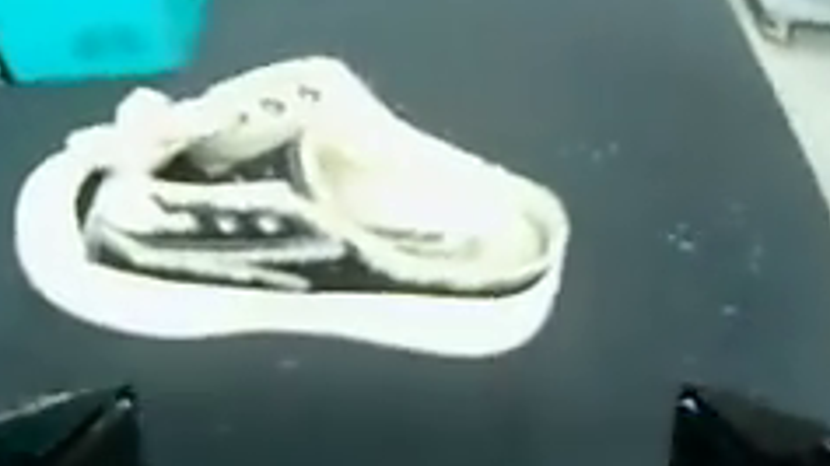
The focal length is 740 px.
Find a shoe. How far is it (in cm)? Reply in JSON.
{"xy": [278, 201], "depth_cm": 26.3}
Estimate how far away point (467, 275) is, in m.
0.31
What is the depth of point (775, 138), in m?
0.42
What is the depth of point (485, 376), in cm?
31.4
